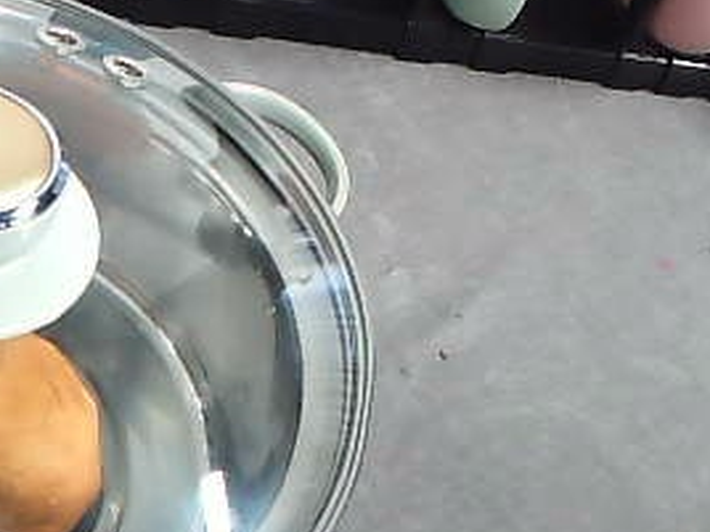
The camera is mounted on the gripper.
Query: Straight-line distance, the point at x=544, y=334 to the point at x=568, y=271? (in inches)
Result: Approximately 2.0 in
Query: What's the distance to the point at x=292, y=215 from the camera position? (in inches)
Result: Approximately 15.2 in
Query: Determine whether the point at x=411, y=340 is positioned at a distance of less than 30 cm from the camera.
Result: Nope
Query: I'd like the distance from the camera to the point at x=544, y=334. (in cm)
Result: Approximately 59.2 cm
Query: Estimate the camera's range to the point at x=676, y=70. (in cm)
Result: Approximately 74.1 cm
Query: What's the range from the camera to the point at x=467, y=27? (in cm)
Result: Approximately 68.4 cm
